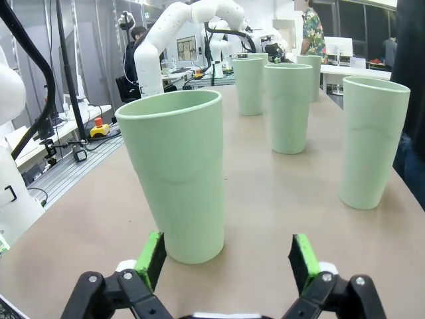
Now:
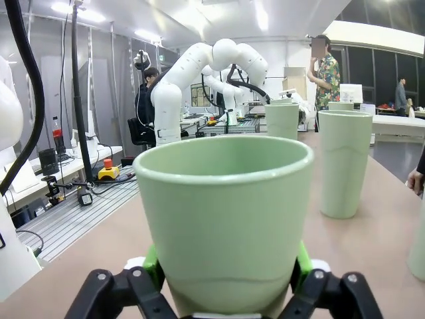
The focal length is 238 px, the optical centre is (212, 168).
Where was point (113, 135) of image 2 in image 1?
[102, 95]
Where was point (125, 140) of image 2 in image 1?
[114, 99]
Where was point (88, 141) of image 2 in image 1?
[79, 103]
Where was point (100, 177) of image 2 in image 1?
[92, 134]
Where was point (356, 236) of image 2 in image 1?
[298, 168]
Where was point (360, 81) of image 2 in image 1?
[351, 35]
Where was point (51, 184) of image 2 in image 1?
[49, 146]
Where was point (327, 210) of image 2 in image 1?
[276, 147]
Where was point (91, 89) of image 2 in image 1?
[78, 53]
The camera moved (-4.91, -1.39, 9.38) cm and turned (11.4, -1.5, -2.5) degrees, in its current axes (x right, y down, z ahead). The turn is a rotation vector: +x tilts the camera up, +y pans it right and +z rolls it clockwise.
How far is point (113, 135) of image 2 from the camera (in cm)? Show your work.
Match in image 1: (102, 95)
Lens distortion: too large to triangulate
Depth by eye ≈ 411.4 cm
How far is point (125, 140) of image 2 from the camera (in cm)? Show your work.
Match in image 1: (114, 99)
Lens distortion: too large to triangulate
Depth by eye ≈ 448.7 cm
